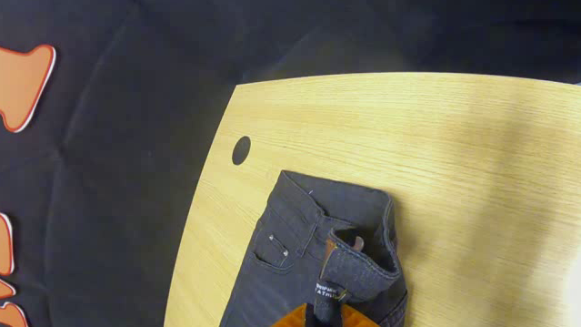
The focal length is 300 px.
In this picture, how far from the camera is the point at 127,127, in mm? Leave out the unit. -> 467
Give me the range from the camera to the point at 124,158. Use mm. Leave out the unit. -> 473
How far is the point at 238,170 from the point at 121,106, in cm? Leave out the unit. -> 25.6
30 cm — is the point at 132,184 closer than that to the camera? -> Nope
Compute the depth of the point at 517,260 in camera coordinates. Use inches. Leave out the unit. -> 6.1
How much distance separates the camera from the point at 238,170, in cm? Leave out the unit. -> 48.1
